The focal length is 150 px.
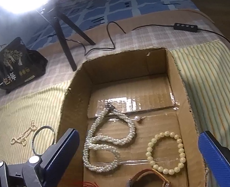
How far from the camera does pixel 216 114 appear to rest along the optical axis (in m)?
0.187

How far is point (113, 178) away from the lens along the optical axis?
0.610 feet

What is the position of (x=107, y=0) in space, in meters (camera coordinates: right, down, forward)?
(-0.068, -0.597, 0.796)

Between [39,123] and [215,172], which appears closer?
[215,172]

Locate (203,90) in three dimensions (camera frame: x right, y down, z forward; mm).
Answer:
(154, -4, 219)

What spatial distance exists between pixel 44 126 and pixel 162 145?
250 millimetres

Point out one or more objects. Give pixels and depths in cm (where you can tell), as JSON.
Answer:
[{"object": "bead bracelet", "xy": [166, 152]}, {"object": "cardboard box", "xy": [193, 136], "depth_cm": 14.4}, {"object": "pearl necklace", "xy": [104, 147]}]

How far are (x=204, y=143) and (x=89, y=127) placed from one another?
202 mm

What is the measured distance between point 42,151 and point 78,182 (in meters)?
0.120

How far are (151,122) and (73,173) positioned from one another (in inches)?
5.77

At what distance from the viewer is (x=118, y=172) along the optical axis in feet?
0.620

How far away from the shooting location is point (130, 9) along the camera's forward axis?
1.908ft

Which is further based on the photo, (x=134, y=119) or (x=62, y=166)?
(x=134, y=119)

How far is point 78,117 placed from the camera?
9.53 inches

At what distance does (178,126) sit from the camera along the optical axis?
7.97 inches

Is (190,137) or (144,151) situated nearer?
(190,137)

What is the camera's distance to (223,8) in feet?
3.155

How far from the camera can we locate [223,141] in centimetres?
16.1
